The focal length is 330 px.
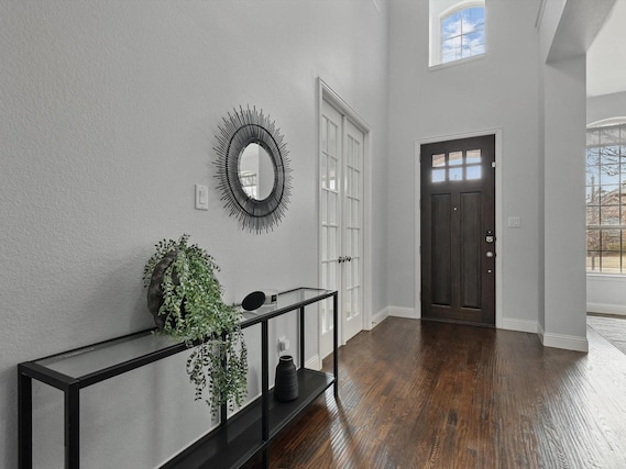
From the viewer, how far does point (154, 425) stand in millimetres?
1364

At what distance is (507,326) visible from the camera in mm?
3735

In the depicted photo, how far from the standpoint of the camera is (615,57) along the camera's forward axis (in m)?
4.00

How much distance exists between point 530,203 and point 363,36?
2579 mm

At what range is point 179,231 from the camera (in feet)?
4.82

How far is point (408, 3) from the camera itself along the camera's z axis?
4333mm

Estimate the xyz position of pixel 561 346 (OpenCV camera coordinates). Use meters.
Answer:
(2.32, 1.05, 3.08)

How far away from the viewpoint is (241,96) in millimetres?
1820

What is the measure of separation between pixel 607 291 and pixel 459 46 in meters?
3.98

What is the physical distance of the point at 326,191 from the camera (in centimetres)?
291

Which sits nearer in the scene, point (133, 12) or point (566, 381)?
point (133, 12)

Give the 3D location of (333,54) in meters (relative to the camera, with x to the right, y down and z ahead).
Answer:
(0.18, -1.57, 2.90)

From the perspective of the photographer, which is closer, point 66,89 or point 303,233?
point 66,89

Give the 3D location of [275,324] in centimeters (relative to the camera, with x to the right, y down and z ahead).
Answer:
(-24, 58, 216)

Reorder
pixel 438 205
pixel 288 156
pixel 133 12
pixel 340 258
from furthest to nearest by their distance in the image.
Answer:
1. pixel 438 205
2. pixel 340 258
3. pixel 288 156
4. pixel 133 12

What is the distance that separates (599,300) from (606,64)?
3165mm

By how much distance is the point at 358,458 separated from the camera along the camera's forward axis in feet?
5.15

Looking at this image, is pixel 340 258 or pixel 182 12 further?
pixel 340 258

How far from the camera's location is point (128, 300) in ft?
4.15

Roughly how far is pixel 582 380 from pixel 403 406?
4.78 ft

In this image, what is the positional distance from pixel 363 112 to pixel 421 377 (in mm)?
2637

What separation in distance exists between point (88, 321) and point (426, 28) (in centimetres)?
482

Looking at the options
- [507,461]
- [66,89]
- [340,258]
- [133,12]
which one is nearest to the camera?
[66,89]
